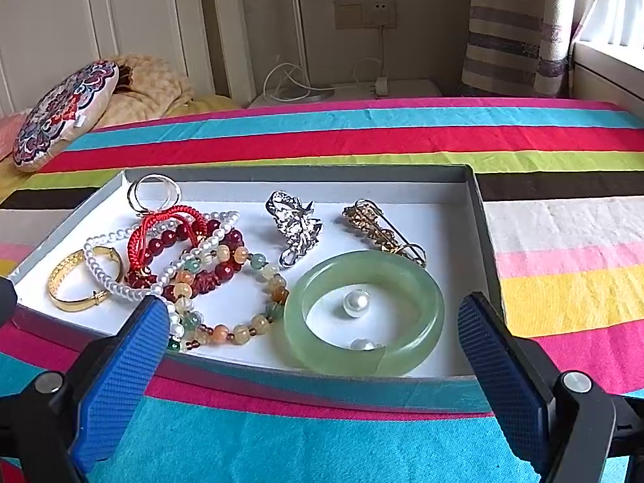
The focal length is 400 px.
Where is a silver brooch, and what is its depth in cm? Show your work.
Location: (296, 220)
Edges: (279, 229), (320, 220)
Size in pixels = sqrt((320 - 279)**2 + (229 - 220)**2) = 42 px
True size ~ 2.9 cm
Distance = focal length * true size / size in pixels = 400 * 2.9 / 42 = 27.6 cm
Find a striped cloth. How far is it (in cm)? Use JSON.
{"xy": [629, 264], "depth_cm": 20.0}
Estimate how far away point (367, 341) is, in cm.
18.6
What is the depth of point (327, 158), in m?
0.38
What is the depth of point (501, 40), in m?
0.74
